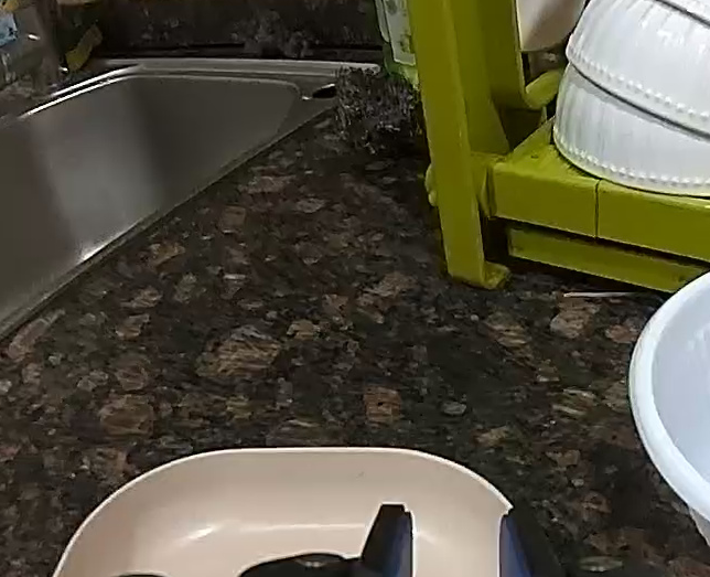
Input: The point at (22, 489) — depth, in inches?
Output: 12.1 inches
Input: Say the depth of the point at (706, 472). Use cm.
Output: 21.9 centimetres
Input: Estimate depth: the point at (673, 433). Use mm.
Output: 200 millimetres
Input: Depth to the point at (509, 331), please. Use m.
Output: 0.329 metres
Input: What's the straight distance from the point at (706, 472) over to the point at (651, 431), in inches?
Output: 1.9 inches
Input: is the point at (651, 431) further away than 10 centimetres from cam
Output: yep
